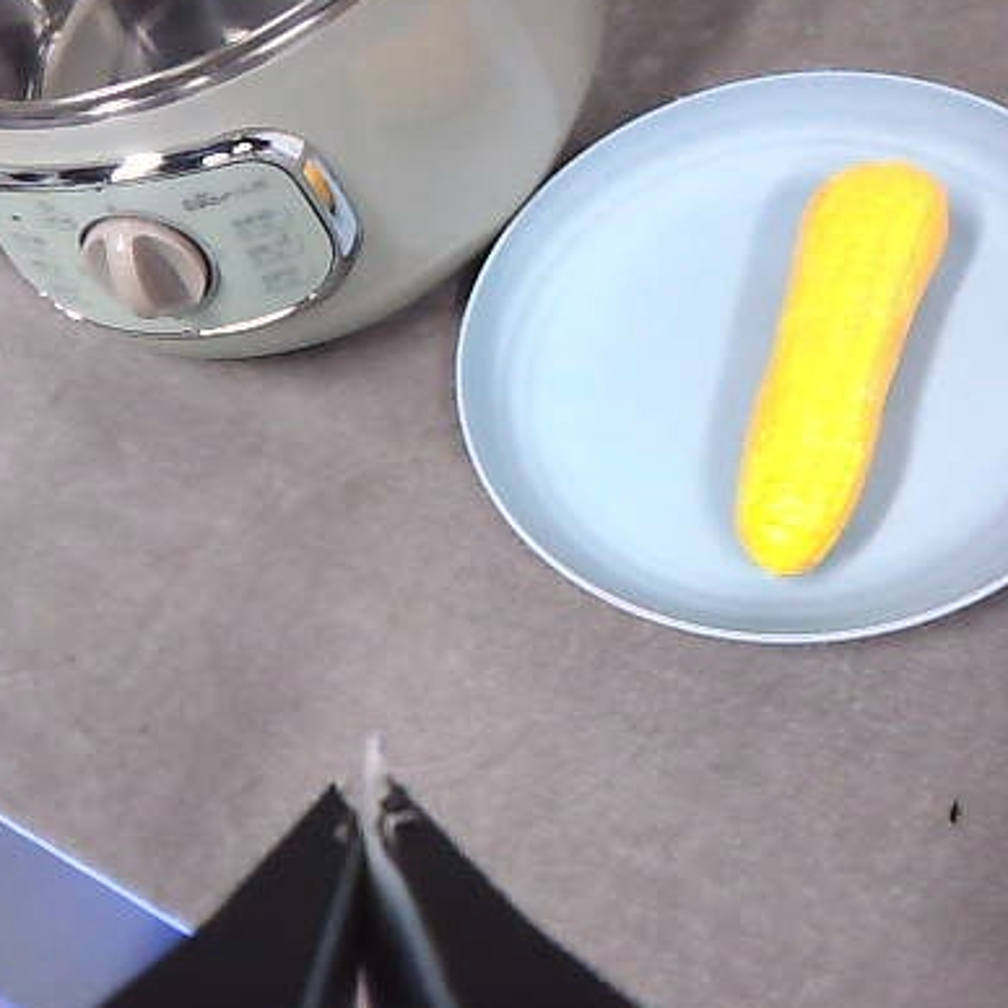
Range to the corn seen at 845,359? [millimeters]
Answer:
331 mm.
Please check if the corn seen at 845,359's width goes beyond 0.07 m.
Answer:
No.
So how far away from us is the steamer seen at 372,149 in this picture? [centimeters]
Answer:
34.8 cm.
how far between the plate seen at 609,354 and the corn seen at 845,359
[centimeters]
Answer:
8.5 cm.
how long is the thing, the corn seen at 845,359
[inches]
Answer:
5.2 in.
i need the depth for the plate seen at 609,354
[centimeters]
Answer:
39.6 cm.
